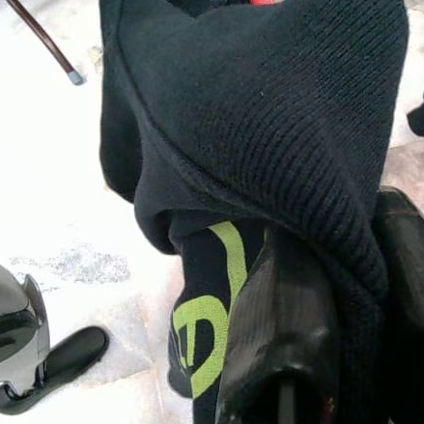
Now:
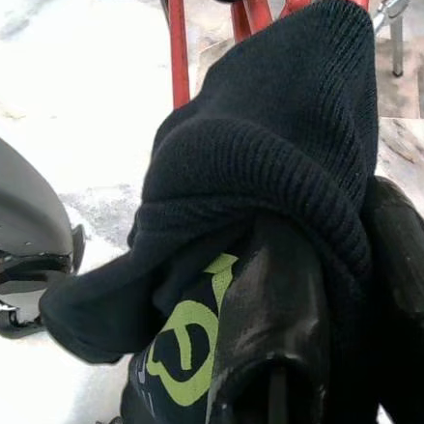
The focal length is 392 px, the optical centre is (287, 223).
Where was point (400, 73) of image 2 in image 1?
hidden
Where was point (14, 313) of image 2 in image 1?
[9, 387]
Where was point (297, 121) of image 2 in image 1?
moved
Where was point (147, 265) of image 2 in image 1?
on the gripper
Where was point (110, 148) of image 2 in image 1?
[41, 192]
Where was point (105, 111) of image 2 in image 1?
[21, 157]
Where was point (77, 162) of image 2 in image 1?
[14, 219]
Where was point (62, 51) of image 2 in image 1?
out of view
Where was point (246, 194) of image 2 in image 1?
on the gripper
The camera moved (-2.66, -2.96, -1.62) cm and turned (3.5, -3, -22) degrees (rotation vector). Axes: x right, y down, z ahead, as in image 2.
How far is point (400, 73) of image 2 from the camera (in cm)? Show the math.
Same point in image 1: hidden, so can't triangulate
Estimated depth ≈ 116.0 cm
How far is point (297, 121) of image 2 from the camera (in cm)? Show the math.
Same point in image 1: it moved, so can't triangulate
Estimated depth ≈ 7.7 cm
